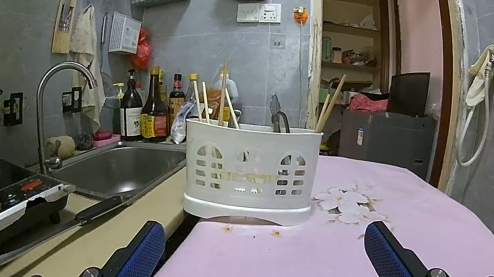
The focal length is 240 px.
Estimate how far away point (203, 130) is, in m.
0.293
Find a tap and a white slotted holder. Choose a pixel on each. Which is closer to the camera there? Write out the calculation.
Tap: pixel (68, 65), depth: about 37.9 cm
White slotted holder: pixel (253, 171), depth: about 29.8 cm
Depths: 29.8 < 37.9
Answer: white slotted holder
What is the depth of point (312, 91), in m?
0.873
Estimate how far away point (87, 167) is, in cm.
55.2
